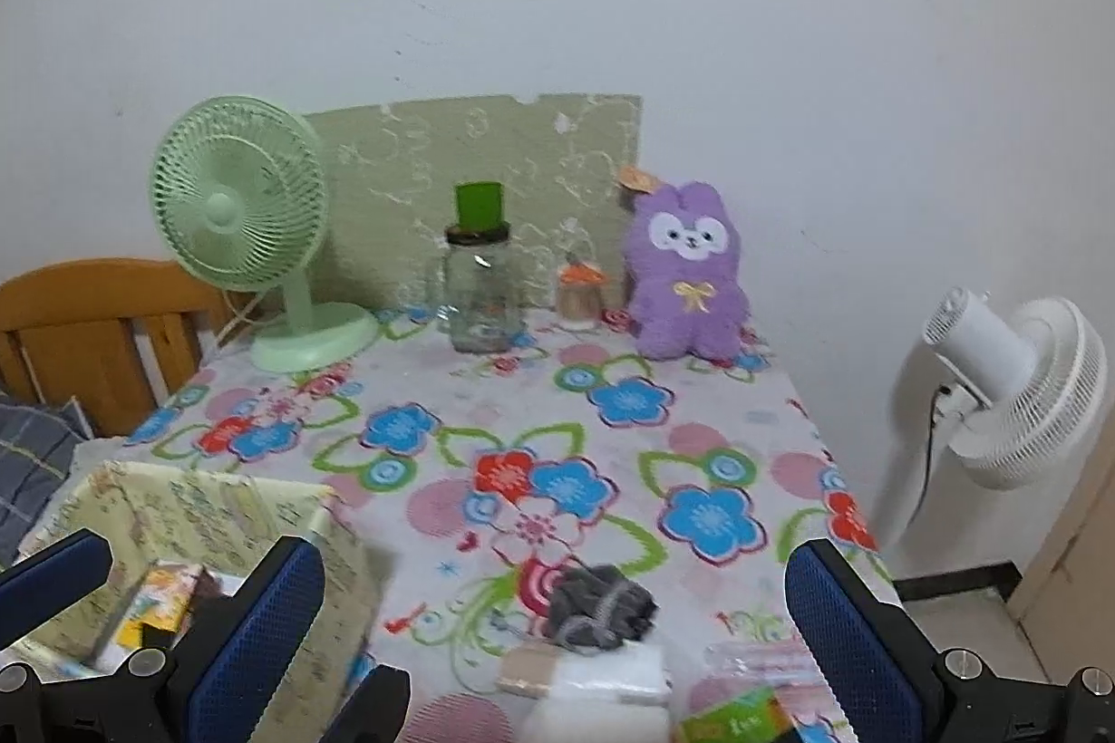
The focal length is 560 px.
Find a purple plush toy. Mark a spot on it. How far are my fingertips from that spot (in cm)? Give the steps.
Where the fingertips would meet: at (557, 538), depth ≈ 12.9 cm
Purple plush toy: at (681, 247), depth ≈ 59.9 cm
Forward = object depth - fingertip depth = 59.9 - 12.9 = 47.0 cm
Right of the fingertips ≈ 14.1 cm
Down from the fingertips ≈ -18.9 cm
Straight-line distance = √(forward² + right² + down²) = √(47.0² + 14.1² + (-18.9)²) = 52.6 cm
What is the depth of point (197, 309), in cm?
73.7
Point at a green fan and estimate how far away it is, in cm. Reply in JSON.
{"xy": [237, 178], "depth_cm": 45.4}
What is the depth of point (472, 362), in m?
0.616
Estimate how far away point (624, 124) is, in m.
0.631
